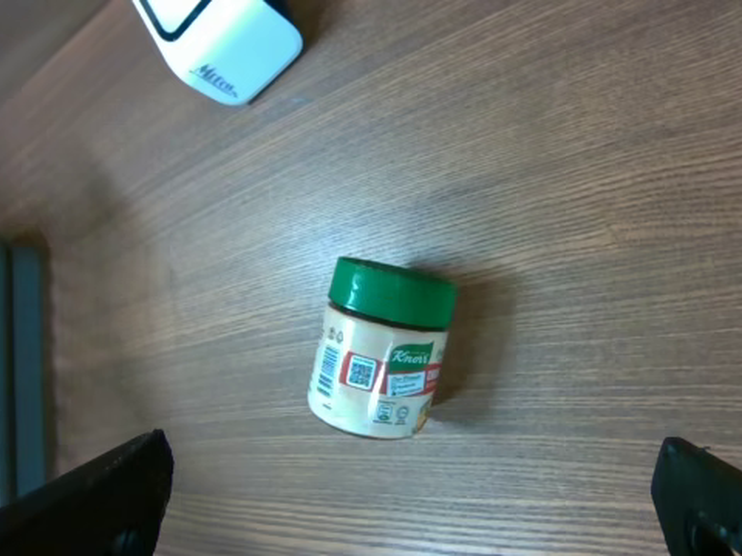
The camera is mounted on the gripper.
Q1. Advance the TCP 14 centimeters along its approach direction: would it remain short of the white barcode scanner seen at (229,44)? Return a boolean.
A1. true

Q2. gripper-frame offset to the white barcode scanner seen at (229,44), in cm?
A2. left by 12.8, up by 7.5, forward by 30.6

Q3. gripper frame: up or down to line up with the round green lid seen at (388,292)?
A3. down

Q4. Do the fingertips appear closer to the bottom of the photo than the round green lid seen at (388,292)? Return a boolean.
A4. true

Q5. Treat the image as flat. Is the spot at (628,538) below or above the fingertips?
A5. below

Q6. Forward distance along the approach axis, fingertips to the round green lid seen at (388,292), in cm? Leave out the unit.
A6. 14.2

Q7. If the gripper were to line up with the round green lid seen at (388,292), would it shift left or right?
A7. left

